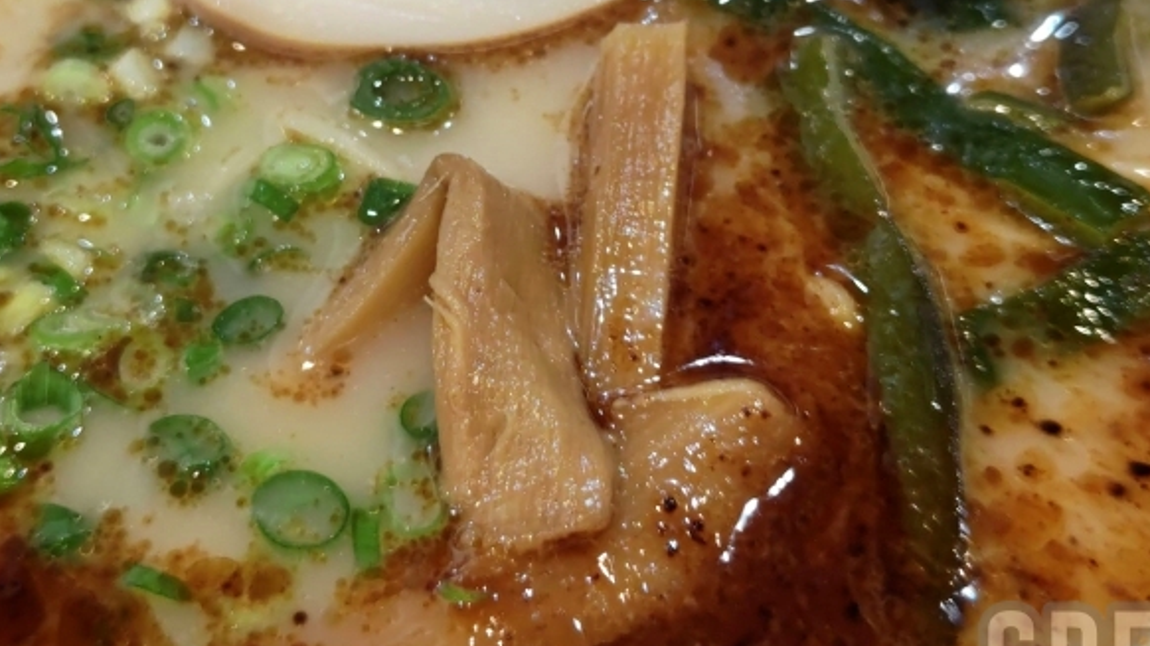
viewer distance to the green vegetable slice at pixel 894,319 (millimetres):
172
